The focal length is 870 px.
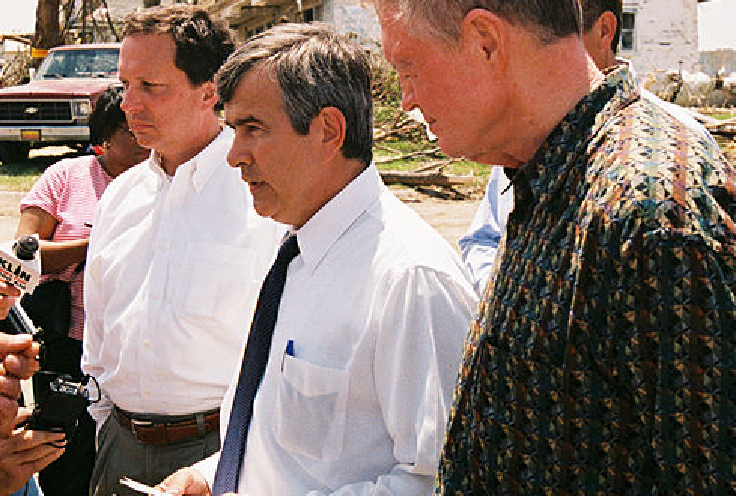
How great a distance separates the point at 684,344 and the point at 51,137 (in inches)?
580

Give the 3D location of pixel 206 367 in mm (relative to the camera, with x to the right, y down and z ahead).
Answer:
(-545, 403, 2947)

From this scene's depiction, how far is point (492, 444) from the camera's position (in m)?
1.55

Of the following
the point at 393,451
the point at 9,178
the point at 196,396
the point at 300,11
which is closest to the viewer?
the point at 393,451

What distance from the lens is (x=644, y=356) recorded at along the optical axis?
4.37 feet

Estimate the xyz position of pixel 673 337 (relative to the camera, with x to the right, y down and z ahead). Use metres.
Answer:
(0.45, 0.13, 1.30)

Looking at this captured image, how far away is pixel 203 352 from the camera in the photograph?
9.67 feet

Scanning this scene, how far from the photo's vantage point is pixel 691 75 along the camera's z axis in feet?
94.2

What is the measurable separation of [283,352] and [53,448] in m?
0.78

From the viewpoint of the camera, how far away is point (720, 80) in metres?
28.3

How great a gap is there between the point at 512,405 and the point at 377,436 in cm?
73

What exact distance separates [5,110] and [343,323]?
47.3 ft

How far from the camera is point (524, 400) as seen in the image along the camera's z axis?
4.88 ft

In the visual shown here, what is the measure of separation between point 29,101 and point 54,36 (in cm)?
524

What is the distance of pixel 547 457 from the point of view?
58.1 inches

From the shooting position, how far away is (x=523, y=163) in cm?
170

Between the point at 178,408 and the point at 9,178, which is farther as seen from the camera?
the point at 9,178

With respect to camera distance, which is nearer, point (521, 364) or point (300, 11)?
point (521, 364)

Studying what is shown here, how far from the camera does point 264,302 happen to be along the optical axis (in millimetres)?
2450

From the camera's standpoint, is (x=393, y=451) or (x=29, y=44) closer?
(x=393, y=451)

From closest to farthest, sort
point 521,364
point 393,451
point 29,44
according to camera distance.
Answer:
point 521,364, point 393,451, point 29,44

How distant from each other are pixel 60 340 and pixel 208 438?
1374 mm

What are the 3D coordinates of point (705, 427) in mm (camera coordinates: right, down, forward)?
(497, 264, 1308)
